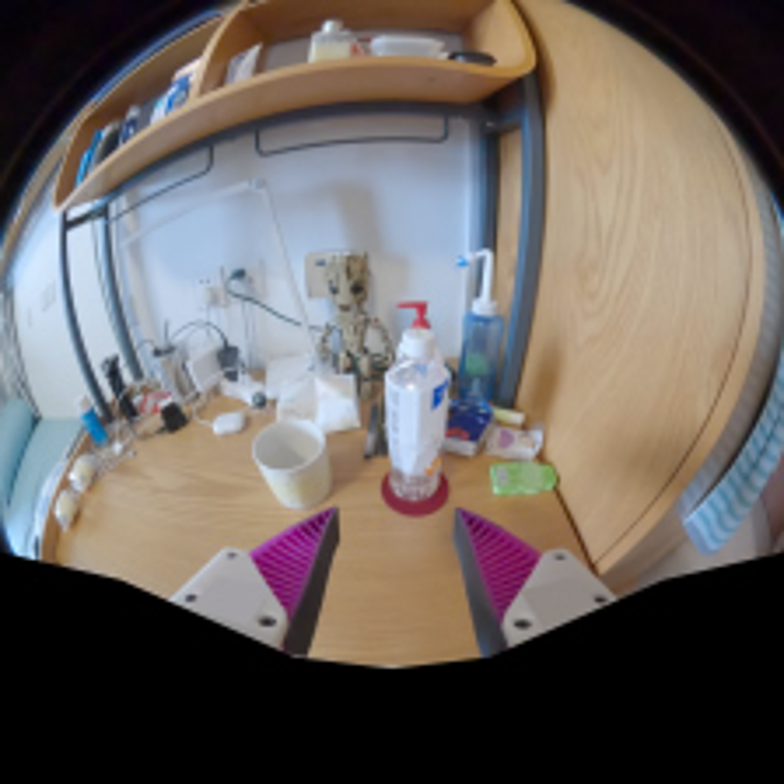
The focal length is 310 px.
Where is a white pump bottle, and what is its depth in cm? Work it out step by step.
Position in the image: (414, 411)
Edges: (386, 414), (446, 414)
Apparent span = 446 - 386 = 60 px
Physical span ≈ 5.9 cm
Depth = focal length × physical span / apparent span = 310 × 5.9 / 60 = 30.5 cm
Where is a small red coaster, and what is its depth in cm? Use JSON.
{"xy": [414, 509], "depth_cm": 34.8}
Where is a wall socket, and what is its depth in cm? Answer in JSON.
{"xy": [316, 281], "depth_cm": 50.9}
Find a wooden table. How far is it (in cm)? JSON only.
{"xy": [159, 526], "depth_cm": 29.6}
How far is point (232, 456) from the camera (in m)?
0.420
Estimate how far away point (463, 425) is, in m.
0.435
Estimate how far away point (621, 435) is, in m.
0.236
